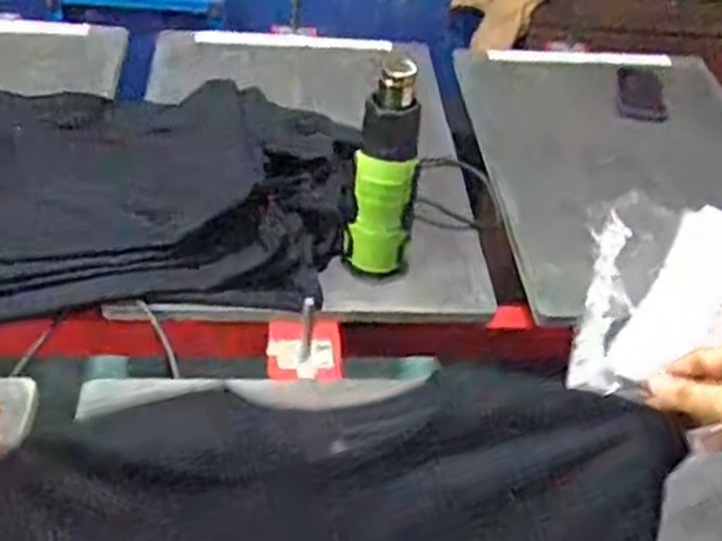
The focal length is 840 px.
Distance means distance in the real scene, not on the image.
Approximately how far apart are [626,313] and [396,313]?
0.890 feet

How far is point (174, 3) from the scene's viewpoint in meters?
2.052

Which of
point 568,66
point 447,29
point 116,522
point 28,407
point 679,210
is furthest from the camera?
point 447,29

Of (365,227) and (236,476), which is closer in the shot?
(236,476)

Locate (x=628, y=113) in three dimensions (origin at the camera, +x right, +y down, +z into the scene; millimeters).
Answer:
(450, -263, 1411)

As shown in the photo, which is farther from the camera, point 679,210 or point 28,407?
point 679,210

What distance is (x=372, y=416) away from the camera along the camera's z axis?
63.9cm

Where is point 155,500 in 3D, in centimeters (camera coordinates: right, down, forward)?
(-15.3, 17.1, 62.9)

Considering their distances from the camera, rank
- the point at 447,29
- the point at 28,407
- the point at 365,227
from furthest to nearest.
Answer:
the point at 447,29, the point at 365,227, the point at 28,407

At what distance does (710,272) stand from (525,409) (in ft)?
1.716

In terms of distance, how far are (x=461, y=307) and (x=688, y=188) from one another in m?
0.557

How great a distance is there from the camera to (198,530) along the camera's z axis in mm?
625

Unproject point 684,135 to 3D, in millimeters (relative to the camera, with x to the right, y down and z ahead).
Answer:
(527, -219, 1368)

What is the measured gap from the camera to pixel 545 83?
1445 mm

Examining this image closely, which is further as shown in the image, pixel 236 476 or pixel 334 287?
pixel 334 287

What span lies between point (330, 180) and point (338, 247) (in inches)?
3.35

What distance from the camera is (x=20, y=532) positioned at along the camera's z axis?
0.623 meters

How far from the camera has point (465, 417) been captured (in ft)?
2.113

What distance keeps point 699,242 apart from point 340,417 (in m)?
0.654

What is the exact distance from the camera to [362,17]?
212.9 cm

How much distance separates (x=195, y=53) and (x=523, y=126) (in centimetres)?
55.9

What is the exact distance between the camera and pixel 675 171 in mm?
1352

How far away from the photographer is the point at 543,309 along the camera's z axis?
1.011 m
